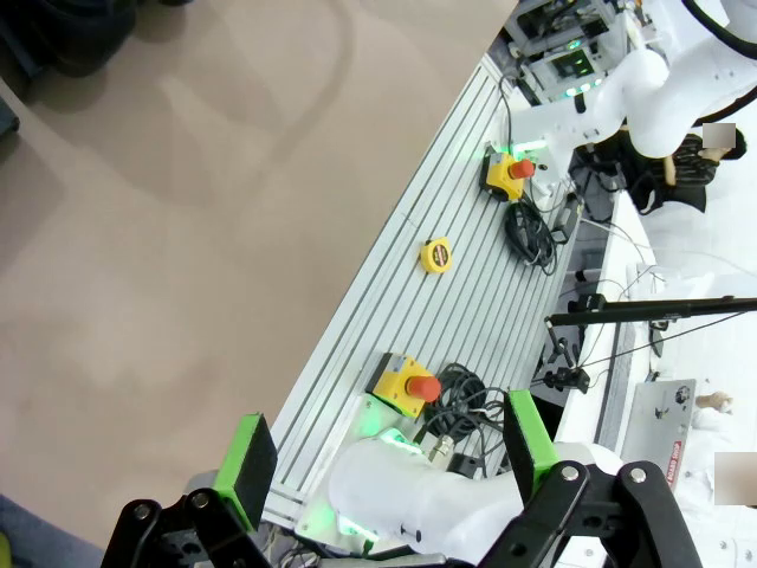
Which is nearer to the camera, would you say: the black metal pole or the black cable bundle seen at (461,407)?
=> the black metal pole
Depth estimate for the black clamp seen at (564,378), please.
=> 0.905 meters
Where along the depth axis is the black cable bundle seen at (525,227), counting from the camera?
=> 0.916 meters
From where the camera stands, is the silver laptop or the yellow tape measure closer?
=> the yellow tape measure
